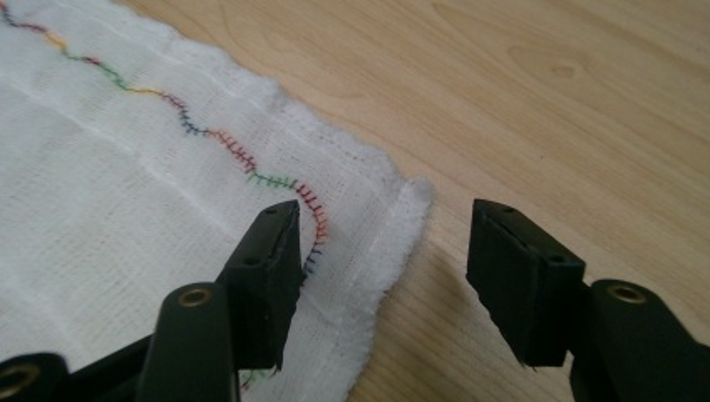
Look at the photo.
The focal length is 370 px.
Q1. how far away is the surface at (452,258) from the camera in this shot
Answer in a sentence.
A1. The distance from the camera to the surface at (452,258) comes out to 4.7 in.

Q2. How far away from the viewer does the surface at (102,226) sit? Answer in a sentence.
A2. The picture puts the surface at (102,226) at a depth of 4.0 in.

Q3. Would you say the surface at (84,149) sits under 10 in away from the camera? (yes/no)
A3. Yes.

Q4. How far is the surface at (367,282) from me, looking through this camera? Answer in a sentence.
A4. The z-distance from the camera to the surface at (367,282) is 3.7 in.

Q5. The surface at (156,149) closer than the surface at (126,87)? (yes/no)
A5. Yes.

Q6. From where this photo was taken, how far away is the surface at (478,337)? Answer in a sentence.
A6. The camera sees the surface at (478,337) at a depth of 4.3 in.

